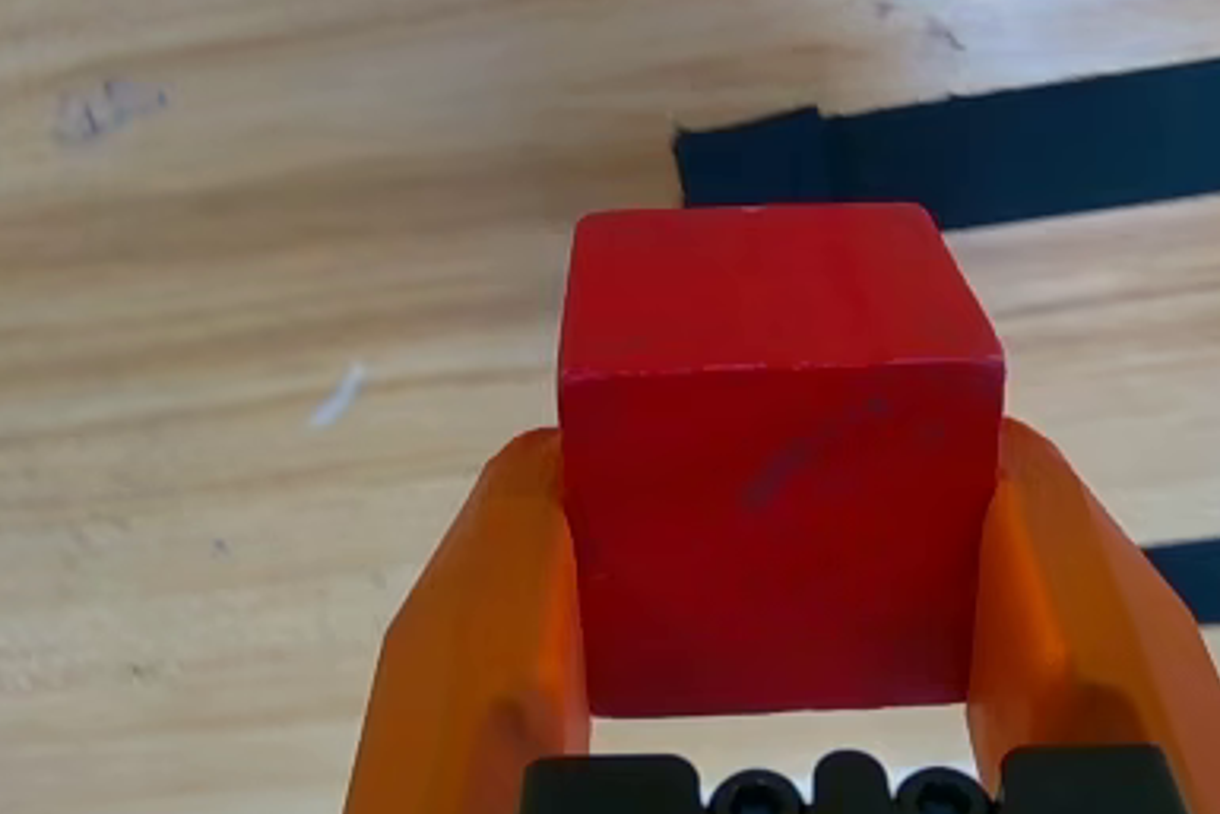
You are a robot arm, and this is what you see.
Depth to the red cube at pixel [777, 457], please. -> ~11.2 cm
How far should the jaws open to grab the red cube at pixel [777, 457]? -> ~3.9 cm
